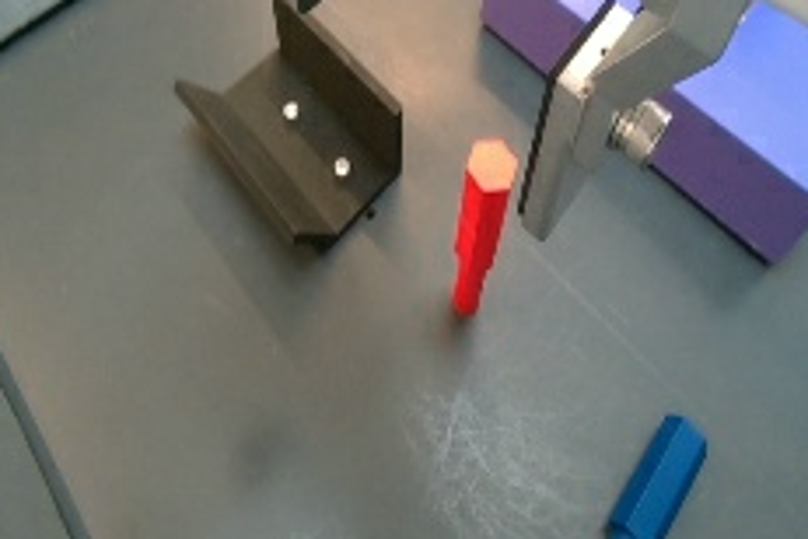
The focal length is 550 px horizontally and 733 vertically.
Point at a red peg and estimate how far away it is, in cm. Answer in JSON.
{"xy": [477, 225], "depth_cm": 25.0}
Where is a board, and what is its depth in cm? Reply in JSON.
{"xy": [781, 110], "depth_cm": 31.5}
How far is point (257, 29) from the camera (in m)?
0.417
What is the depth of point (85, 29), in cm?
41.5
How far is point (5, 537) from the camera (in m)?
0.242
